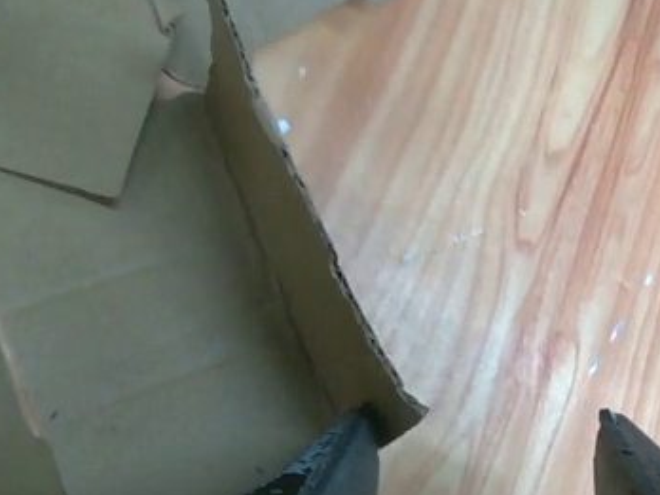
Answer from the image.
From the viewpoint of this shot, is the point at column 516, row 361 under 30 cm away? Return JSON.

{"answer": true}

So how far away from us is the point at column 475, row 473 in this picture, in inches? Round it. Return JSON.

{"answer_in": 7}

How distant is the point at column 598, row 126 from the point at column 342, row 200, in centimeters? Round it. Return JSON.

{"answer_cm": 7}

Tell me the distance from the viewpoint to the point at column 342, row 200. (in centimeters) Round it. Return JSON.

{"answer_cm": 19}

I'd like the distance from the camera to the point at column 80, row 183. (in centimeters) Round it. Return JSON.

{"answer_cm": 18}

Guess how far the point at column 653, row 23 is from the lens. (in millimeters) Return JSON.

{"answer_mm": 215}

